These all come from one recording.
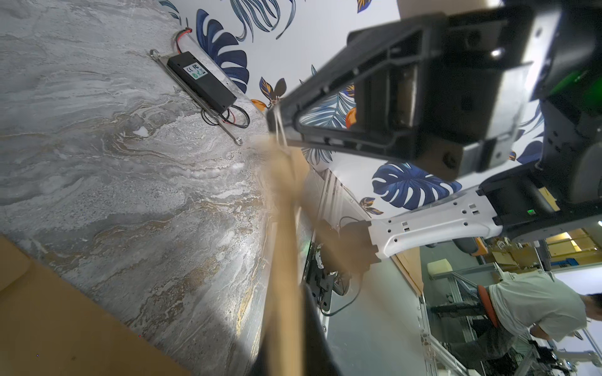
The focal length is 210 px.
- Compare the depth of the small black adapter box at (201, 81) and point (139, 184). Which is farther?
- The small black adapter box at (201, 81)
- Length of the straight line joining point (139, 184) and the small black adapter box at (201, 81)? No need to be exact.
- 0.26 m
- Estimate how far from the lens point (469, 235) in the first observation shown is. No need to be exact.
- 0.37 m
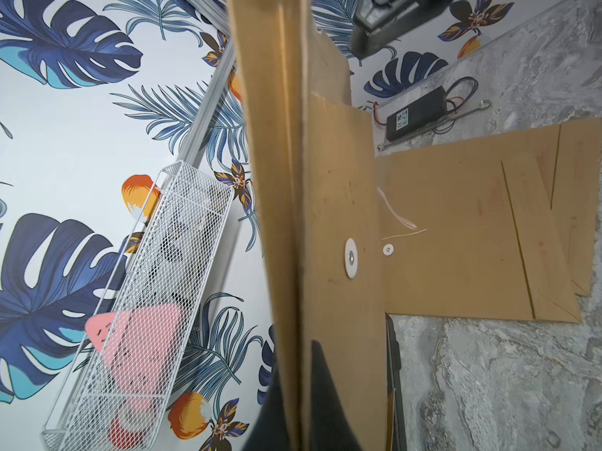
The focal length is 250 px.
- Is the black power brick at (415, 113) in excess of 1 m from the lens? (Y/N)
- N
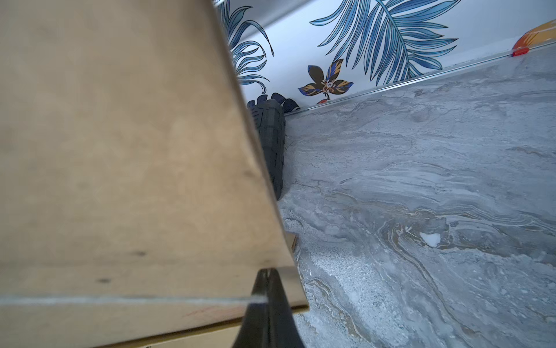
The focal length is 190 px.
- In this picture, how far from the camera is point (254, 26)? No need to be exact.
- 0.46 m
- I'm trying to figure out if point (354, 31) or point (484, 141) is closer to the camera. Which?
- Point (484, 141)
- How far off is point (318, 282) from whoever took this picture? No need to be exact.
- 0.30 m
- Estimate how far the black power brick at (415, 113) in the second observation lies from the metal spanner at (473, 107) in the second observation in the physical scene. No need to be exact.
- 0.12 m
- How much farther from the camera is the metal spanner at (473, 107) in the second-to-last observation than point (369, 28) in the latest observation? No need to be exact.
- 0.09 m
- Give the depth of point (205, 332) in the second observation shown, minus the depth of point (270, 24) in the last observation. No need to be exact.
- 0.09 m
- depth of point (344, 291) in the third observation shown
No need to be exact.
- 0.28 m
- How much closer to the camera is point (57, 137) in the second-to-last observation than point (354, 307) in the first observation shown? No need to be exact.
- 0.11 m
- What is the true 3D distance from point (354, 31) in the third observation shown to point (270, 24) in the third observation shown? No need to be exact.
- 0.18 m
